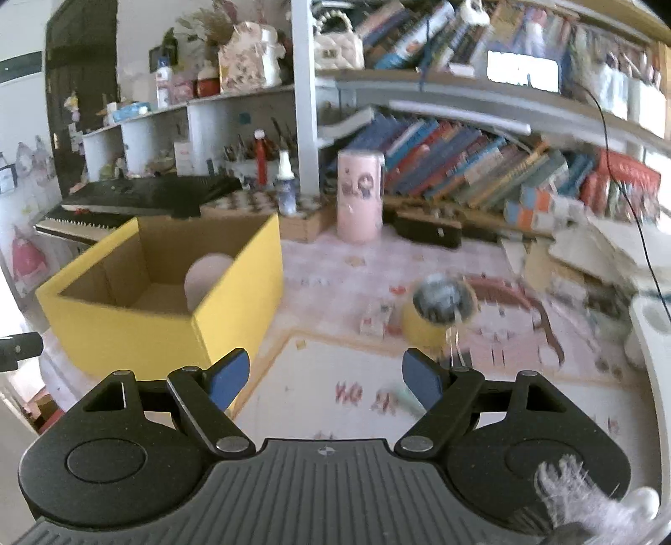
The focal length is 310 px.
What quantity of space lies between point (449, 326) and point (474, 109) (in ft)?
1.984

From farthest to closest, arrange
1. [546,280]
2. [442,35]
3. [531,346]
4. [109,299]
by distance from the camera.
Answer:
[442,35]
[546,280]
[109,299]
[531,346]

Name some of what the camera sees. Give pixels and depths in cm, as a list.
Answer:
- black case [428, 229]: 55.9 cm
- pink cylinder [361, 197]: 53.5 cm
- yellow cup [436, 310]: 32.8 cm
- spray bottle [286, 189]: 57.1 cm
- box [126, 331]: 22.6 cm
- plush [206, 277]: 36.3 cm

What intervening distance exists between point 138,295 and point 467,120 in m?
0.708

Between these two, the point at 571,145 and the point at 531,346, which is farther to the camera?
the point at 571,145

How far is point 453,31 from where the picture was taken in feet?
1.538

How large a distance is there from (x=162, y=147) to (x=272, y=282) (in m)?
1.108

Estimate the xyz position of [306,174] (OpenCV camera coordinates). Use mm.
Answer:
(-40, -238, 686)

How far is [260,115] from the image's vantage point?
956 millimetres

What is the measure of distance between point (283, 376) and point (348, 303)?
0.490ft

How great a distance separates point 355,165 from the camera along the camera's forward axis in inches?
20.17

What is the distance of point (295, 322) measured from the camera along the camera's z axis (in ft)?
1.283

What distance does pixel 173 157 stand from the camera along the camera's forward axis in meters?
1.005

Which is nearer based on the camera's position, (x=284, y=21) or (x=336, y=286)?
(x=336, y=286)

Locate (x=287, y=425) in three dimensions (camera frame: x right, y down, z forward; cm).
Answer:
(-3.4, 13.4, 26.4)

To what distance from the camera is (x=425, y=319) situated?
0.330m

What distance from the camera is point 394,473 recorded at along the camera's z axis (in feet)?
0.157

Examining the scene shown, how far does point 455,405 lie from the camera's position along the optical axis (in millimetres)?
69
